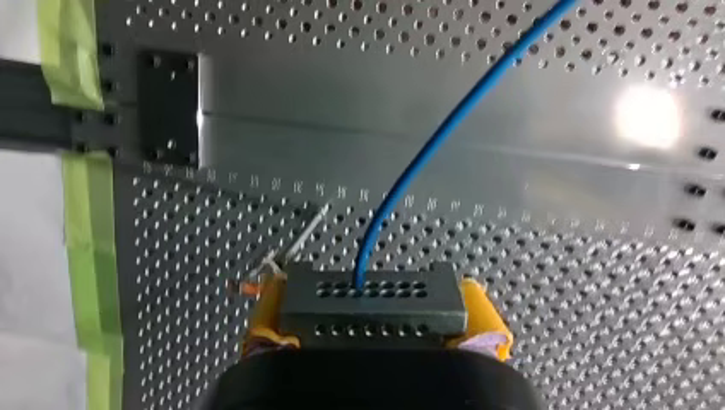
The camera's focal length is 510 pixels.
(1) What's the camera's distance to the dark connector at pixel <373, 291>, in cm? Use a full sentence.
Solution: Looking through the camera, the dark connector at pixel <373, 291> is about 11.8cm away.
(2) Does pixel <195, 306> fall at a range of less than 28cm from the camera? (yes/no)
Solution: No.
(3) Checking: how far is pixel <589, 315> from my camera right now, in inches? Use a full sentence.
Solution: From where the picture was taken, pixel <589, 315> is about 18.0in away.
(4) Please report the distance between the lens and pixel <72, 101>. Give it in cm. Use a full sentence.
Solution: The camera sees pixel <72, 101> at a depth of 46.0cm.
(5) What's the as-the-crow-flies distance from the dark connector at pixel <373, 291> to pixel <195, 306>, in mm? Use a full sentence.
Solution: As the crow flies, the dark connector at pixel <373, 291> to pixel <195, 306> is 430mm.
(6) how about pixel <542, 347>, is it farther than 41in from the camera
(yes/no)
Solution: No.
